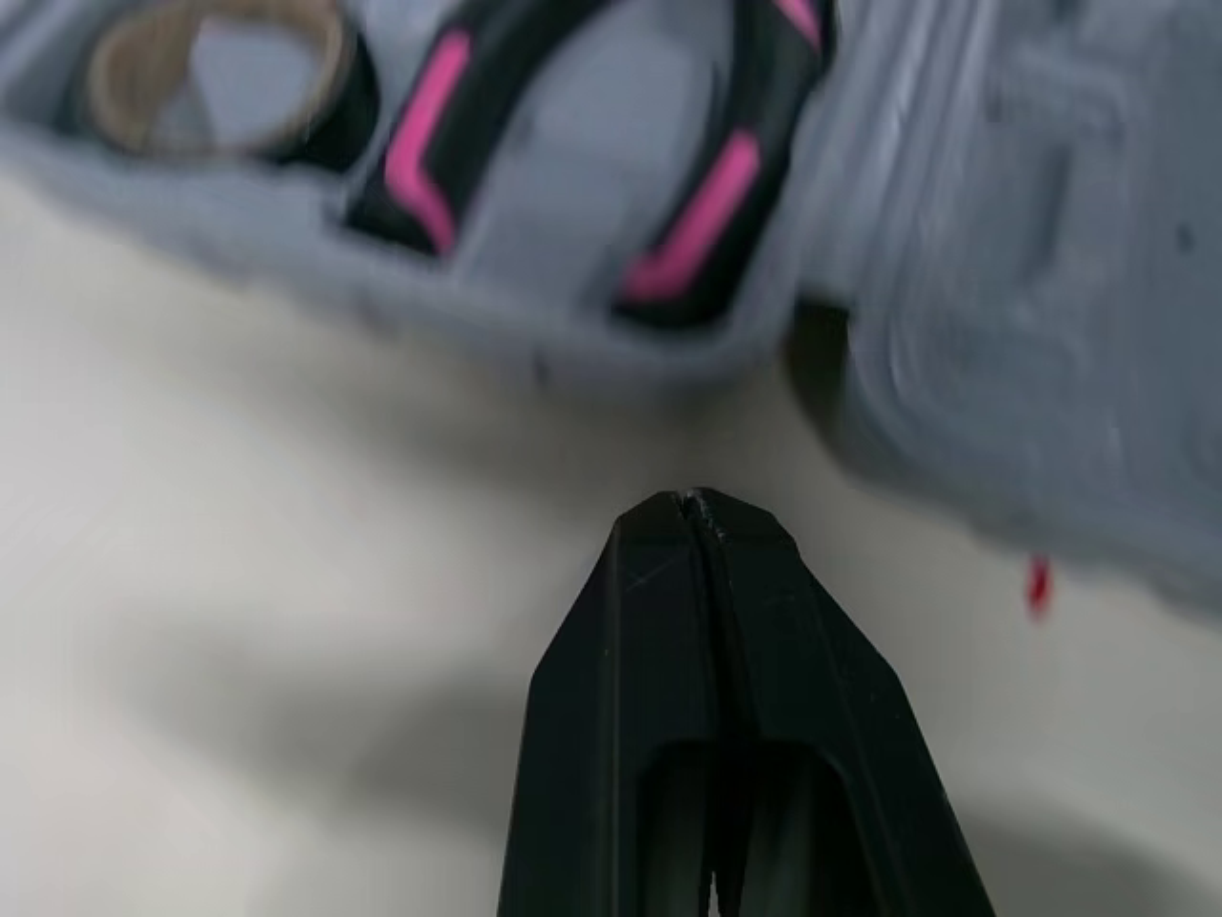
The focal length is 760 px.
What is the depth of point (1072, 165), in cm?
11.8
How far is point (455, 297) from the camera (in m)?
0.096
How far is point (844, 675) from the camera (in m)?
0.063
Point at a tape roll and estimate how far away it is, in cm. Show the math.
Pixel: (138, 71)
Opposite edges: (84, 85), (377, 85)
Span in pixels = 377 - 84 = 293 px
Real span ≈ 4.2 cm
Distance = focal length * real span / span in pixels = 760 * 4.2 / 293 = 10.9 cm
